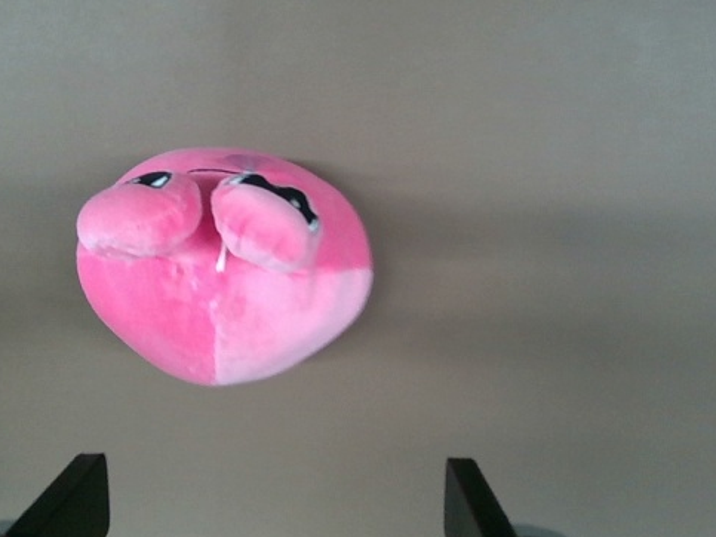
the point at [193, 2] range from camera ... 15.2 in
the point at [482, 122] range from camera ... 16.5 in
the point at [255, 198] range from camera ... 10.2 in
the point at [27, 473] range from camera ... 19.1 in
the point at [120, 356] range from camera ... 18.0 in
